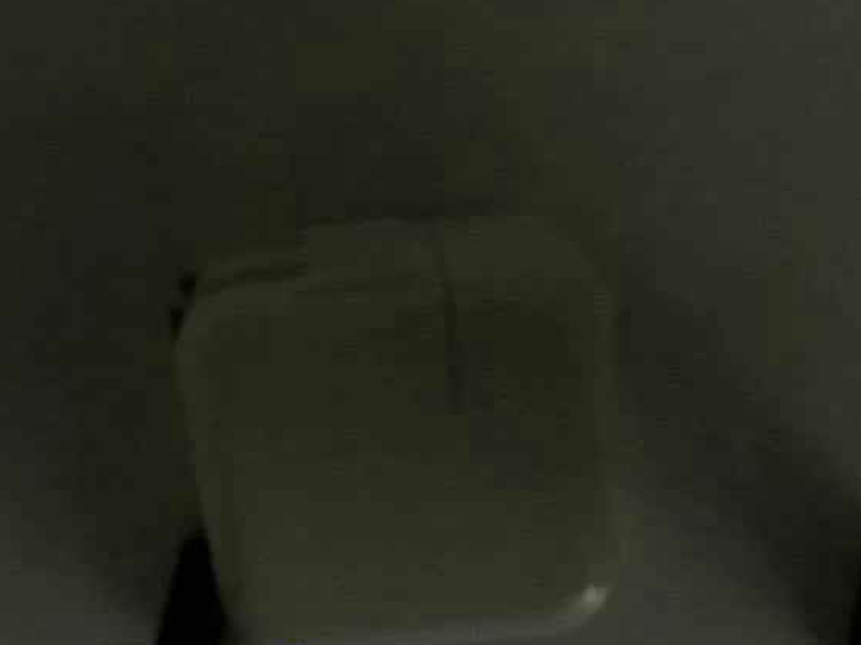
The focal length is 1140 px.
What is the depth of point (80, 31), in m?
0.13
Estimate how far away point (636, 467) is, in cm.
15.0
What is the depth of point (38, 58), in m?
0.13
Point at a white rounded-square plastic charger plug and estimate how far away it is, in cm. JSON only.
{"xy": [407, 443], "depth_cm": 11.5}
